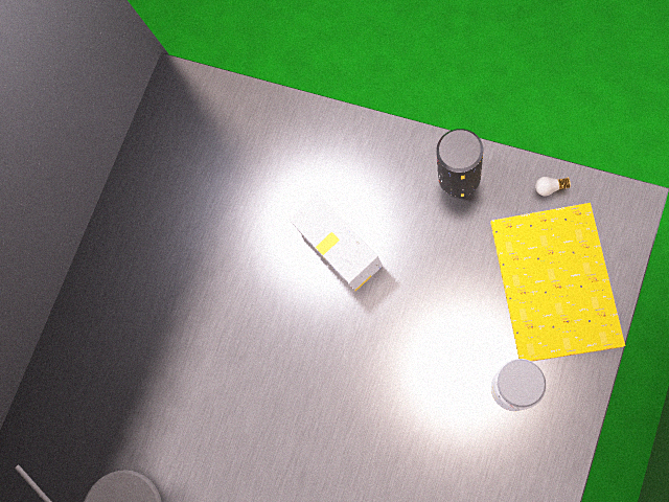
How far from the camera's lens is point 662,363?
188.7 cm

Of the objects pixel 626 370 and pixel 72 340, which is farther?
pixel 626 370

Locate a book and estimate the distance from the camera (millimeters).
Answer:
(556, 283), 1064 millimeters

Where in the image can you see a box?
(336, 242)

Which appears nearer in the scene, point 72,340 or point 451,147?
point 451,147

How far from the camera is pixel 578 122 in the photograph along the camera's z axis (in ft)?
6.80

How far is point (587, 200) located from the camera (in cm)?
110.0

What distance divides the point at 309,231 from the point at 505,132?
1189mm

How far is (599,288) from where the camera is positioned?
105.3 cm

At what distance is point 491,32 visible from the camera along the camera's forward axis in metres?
2.18

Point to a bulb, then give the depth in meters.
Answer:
(551, 185), 1.087 meters

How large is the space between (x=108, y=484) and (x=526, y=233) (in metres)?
0.74

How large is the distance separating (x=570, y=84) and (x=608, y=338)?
1.27 m

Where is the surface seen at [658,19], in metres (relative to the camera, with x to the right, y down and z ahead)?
(0.944, -0.675, 2.106)

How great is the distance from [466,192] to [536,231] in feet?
0.40

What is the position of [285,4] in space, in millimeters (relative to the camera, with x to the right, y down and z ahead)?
(-155, -787, 2320)

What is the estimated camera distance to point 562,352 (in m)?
1.04

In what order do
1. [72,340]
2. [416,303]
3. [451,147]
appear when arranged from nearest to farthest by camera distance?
[451,147] < [416,303] < [72,340]

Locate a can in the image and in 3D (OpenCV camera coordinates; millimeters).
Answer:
(459,162), at (176, -124, 1020)

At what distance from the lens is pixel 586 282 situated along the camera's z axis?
3.470 feet

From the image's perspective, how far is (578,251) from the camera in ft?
3.51
